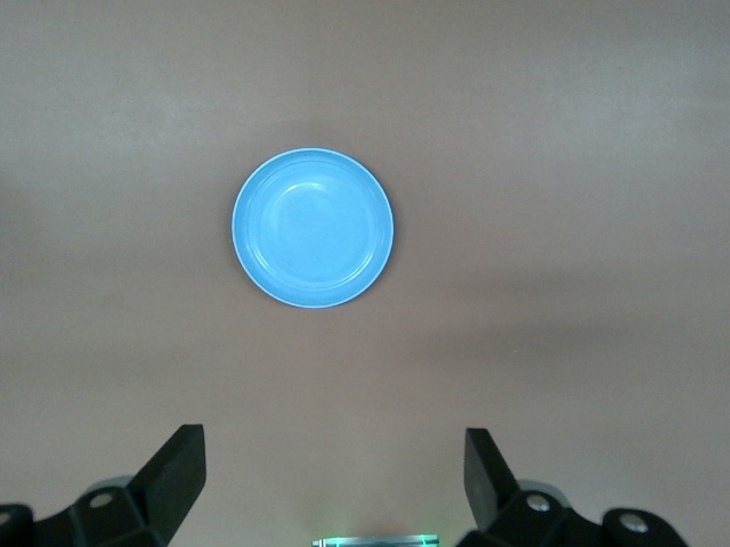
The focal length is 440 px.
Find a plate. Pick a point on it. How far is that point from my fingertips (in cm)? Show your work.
Where the fingertips would meet: at (338, 435), depth ≈ 16.4 cm
Plate: at (313, 215), depth ≈ 56.2 cm
Ahead = object depth − fingertip depth = 56.2 − 16.4 = 39.8 cm
Right of the fingertips ≈ -5.9 cm
Down from the fingertips ≈ -13.5 cm
Straight-line distance = √(ahead² + right² + down²) = √(39.8² + (-5.9)² + (-13.5)²) = 42.4 cm
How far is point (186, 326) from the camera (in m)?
0.590
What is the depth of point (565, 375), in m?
0.629
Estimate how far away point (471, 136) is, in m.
0.553
